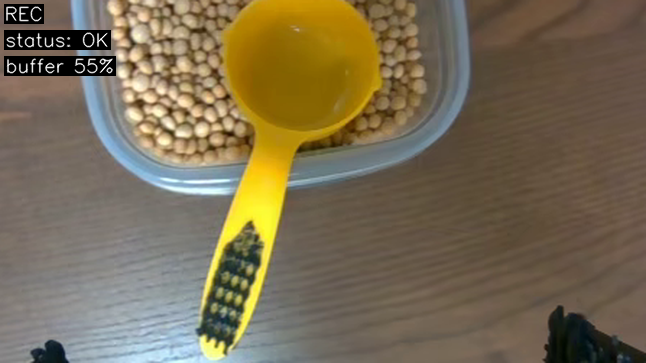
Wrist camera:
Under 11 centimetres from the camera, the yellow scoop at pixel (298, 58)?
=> nope
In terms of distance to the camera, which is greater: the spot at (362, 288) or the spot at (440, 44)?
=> the spot at (362, 288)
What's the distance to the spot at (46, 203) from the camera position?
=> approximately 24.5 centimetres
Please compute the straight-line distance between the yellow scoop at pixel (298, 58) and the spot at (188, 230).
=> approximately 11.3 centimetres
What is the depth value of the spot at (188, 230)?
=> approximately 25.7 centimetres
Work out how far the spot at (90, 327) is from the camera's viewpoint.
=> approximately 24.8 centimetres
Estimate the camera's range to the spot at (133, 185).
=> approximately 25.3 centimetres
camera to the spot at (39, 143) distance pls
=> approximately 24.4 centimetres
